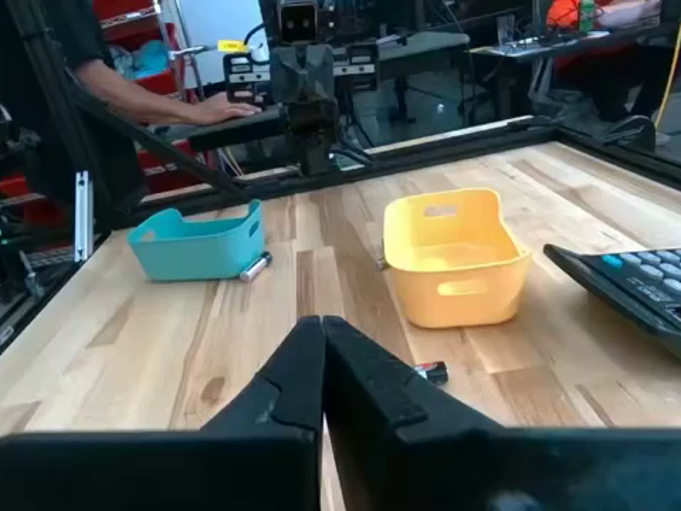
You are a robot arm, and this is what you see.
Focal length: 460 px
### To drag the calculator at 663,286 away from the centre of the photo, which way should it be pulled, left or right?
right

### If the gripper moved right, as seen from its wrist camera, would that carry it toward the calculator at 663,286?
yes

### Is the claim 'the yellow bin at 458,226 is not on the left side of the photo' correct?
yes

